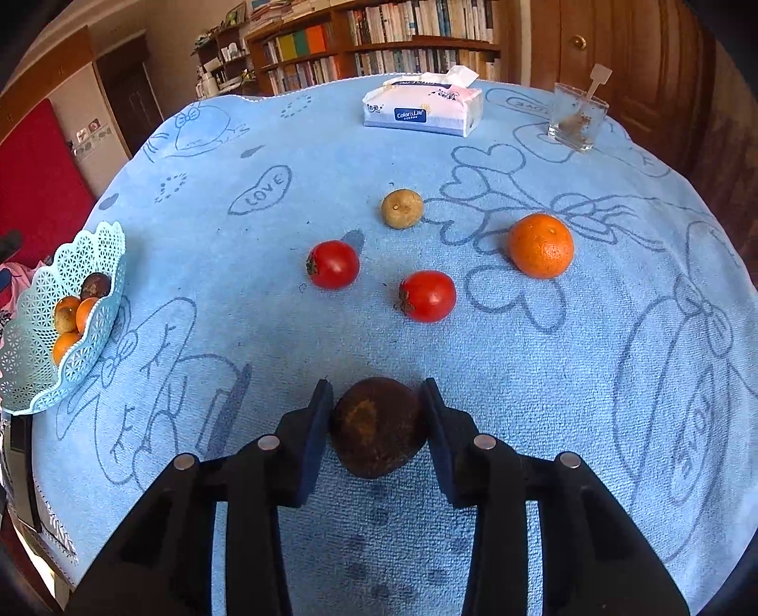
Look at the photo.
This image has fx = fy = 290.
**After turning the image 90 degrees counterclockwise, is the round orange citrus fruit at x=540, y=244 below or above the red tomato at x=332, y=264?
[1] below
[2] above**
[2]

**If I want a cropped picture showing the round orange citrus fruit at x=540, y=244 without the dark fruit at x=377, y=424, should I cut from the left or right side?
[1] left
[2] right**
[1]

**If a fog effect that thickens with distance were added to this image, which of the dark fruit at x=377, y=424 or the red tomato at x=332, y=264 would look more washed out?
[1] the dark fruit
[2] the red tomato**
[2]

